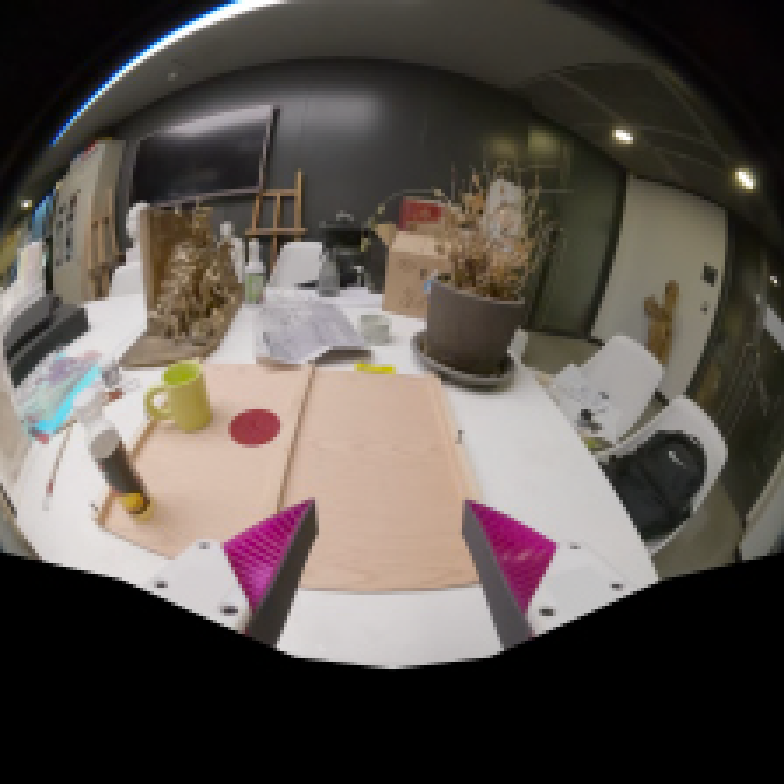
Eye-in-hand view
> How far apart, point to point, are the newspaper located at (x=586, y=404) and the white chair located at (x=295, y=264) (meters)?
approx. 1.761 meters
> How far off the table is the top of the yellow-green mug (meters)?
approx. 0.100 meters
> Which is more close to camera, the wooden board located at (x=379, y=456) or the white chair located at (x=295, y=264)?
the wooden board
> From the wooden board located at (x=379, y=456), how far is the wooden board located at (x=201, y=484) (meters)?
approx. 0.275 meters
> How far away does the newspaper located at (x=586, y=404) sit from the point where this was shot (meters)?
approx. 1.152 meters
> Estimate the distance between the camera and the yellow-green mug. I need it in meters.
approx. 0.440 meters
